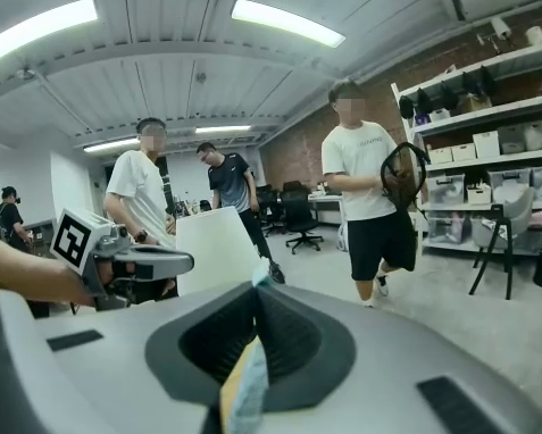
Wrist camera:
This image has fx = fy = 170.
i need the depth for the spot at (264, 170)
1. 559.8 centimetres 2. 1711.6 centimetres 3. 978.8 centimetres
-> 1
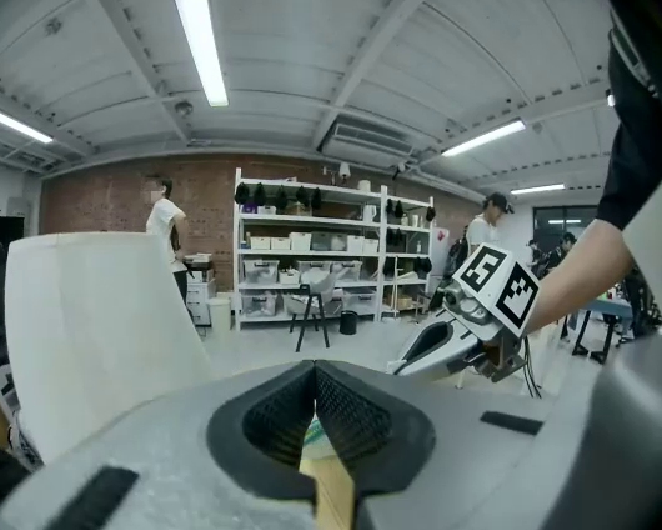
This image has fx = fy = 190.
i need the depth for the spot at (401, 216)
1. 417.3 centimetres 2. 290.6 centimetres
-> 2
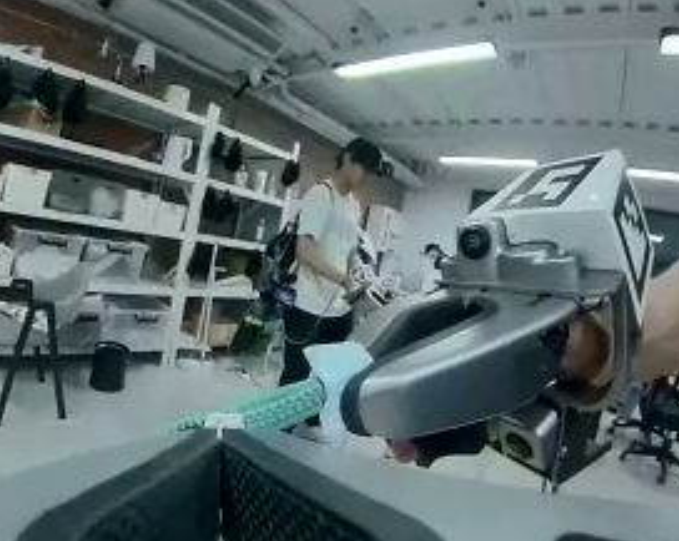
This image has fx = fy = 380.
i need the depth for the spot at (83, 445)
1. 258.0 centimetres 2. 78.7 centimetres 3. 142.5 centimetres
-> 3
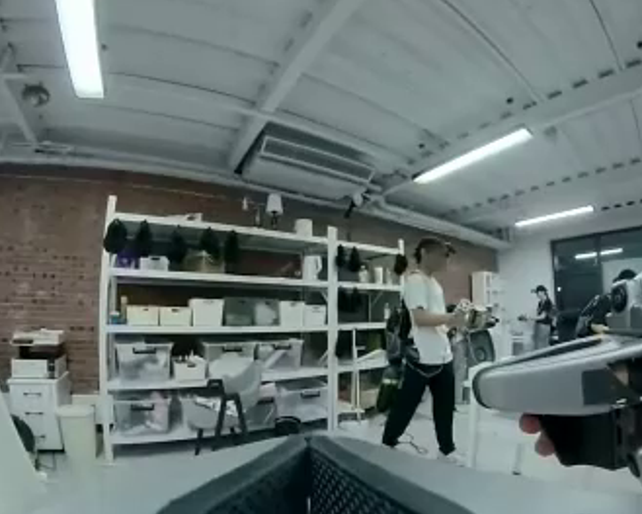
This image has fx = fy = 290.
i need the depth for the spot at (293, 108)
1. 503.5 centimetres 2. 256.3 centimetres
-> 2
